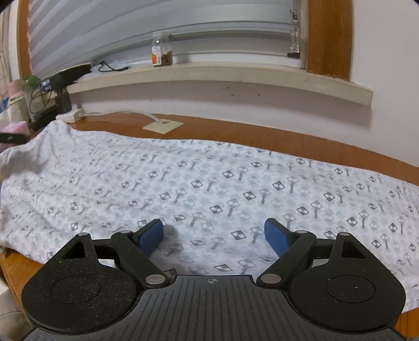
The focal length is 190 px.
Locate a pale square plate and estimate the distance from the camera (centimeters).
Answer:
(162, 126), 35.8 centimeters

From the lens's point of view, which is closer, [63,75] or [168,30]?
[168,30]

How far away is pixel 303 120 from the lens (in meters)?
0.294

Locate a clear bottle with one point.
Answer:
[162, 49]

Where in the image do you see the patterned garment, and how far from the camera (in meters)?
(209, 183), 0.189 meters

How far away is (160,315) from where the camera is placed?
0.129 ft

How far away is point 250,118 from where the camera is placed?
0.327 metres

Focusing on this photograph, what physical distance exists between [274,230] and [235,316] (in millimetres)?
78

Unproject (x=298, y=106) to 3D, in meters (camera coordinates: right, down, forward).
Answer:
(0.139, -0.113, 0.285)

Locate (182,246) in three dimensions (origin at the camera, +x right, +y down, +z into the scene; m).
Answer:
(-0.024, 0.052, 0.135)

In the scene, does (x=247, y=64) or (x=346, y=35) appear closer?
(x=346, y=35)

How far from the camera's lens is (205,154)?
225mm

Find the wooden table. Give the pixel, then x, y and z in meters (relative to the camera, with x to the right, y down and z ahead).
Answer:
(262, 139), at (0.076, -0.056, 0.297)

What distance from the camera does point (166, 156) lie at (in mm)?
225

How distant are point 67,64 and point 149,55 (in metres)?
0.405

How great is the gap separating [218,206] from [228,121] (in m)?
0.218

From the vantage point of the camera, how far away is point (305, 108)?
0.923ft

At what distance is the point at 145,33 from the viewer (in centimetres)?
34.4

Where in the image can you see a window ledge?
(236, 76)

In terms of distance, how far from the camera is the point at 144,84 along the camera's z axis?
0.361 meters

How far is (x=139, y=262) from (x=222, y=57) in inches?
16.29

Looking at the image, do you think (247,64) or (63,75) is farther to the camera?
(63,75)
